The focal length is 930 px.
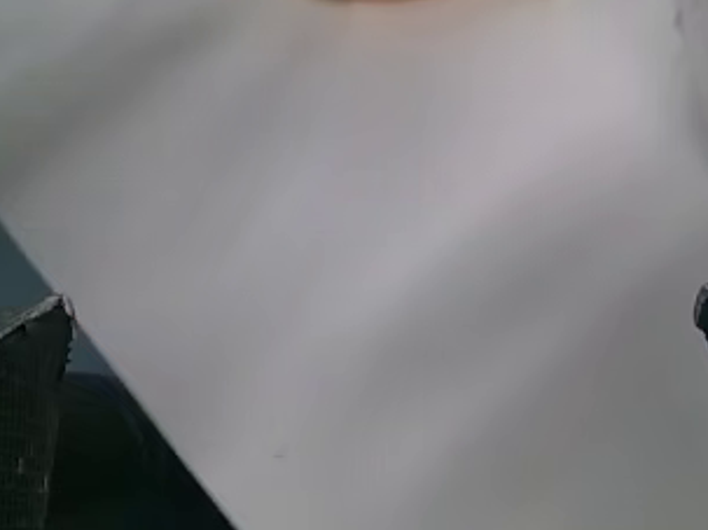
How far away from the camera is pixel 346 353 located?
252 millimetres

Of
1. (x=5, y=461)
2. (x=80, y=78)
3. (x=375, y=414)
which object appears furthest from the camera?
(x=80, y=78)

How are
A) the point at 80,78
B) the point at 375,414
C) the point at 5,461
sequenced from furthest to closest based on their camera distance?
the point at 80,78
the point at 375,414
the point at 5,461

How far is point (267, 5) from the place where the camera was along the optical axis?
0.33m

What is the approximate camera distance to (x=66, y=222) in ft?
1.01

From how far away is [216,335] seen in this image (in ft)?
0.88

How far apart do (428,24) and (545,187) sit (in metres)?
0.08

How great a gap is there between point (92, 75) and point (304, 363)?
0.516ft

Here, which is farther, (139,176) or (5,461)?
(139,176)

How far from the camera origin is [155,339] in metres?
0.27

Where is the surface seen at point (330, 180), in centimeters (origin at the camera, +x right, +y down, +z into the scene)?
(-0.7, -2.6, 28.4)

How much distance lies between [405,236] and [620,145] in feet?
0.21

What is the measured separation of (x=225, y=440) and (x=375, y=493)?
4.5 cm

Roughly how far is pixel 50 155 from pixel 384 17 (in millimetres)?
128

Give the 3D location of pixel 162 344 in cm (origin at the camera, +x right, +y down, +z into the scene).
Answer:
(-5.6, 2.4, 27.1)

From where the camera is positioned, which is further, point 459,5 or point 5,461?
point 459,5

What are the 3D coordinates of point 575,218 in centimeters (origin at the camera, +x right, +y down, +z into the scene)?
(6.0, -1.3, 25.2)

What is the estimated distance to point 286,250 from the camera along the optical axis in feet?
0.90

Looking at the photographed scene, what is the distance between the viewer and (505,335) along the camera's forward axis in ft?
0.79

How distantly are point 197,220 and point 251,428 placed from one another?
7.6 centimetres

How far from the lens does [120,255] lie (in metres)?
0.29

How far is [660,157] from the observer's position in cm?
25.4

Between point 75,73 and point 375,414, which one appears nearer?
point 375,414
